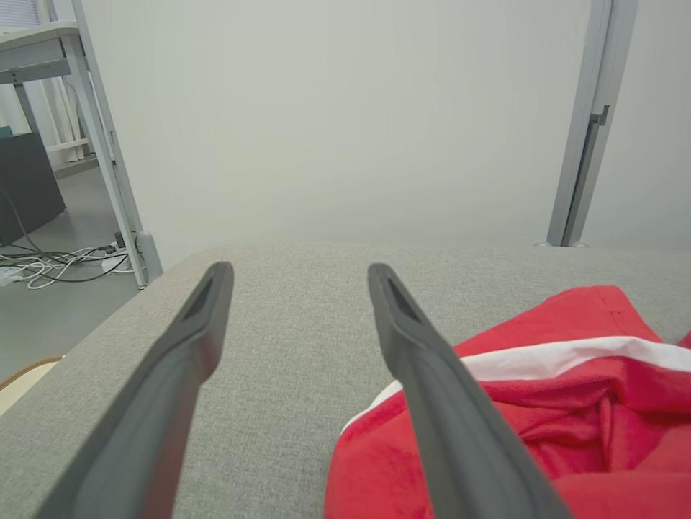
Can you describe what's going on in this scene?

Two dark gripper fingers reach out over a grey, fabric-like surface, with a piece of striped cloth lying on the right. Behind it stand pale panels with metal posts. On the left, part of a desk or table and some tangled cables on the floor can be seen.

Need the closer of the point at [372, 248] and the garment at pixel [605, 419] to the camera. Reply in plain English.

Looks like the garment at pixel [605, 419].

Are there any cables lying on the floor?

Yes, there are tangled black and white cables on the floor at the left.

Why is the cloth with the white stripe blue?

The cloth with the white stripe is actually red, not blue.

